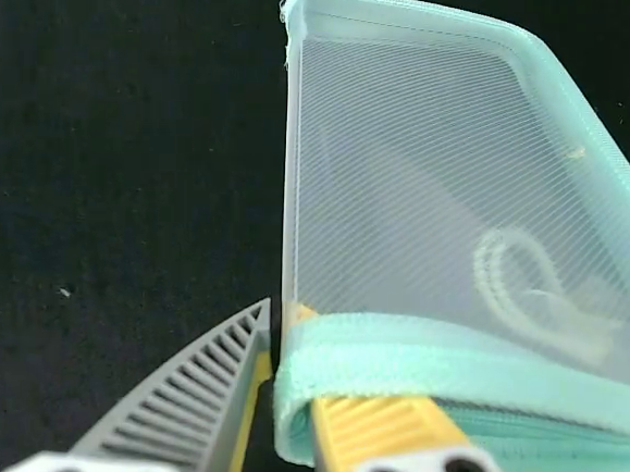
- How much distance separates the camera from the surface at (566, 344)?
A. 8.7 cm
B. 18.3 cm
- B
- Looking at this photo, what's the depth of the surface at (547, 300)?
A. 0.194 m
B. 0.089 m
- A
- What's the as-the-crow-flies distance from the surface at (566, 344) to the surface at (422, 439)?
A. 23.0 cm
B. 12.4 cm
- B
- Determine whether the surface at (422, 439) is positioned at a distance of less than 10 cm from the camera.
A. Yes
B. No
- A
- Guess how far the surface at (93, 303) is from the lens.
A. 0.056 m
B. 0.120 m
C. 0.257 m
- C
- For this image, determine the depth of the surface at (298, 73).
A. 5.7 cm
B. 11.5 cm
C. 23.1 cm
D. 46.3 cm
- C
